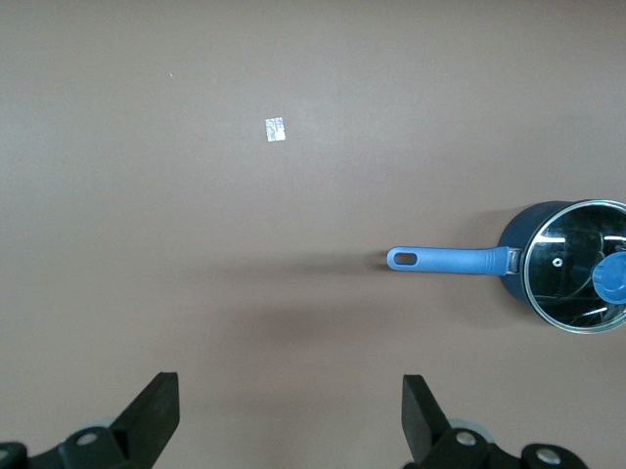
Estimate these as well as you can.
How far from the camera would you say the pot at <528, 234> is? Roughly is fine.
The pot at <528, 234> sits about 19 in away.

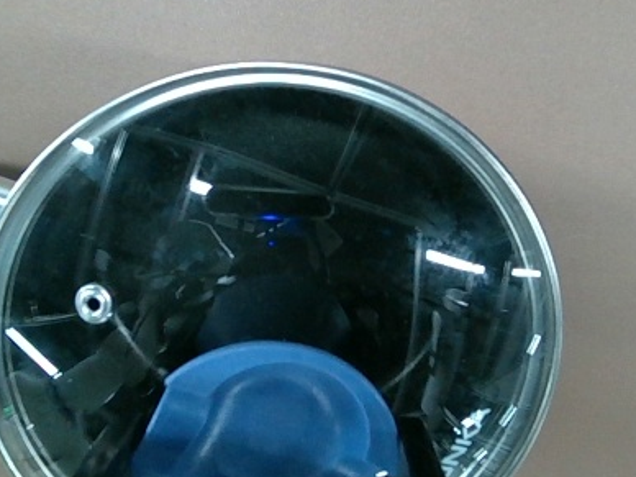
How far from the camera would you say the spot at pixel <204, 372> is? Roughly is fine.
The spot at pixel <204, 372> sits about 6 in away.

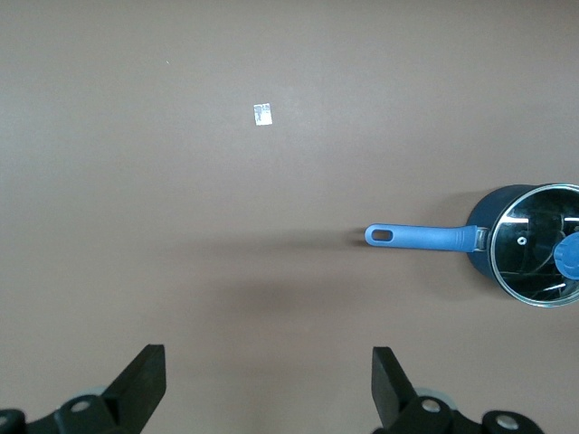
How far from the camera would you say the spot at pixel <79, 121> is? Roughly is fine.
The spot at pixel <79, 121> sits about 21 in away.

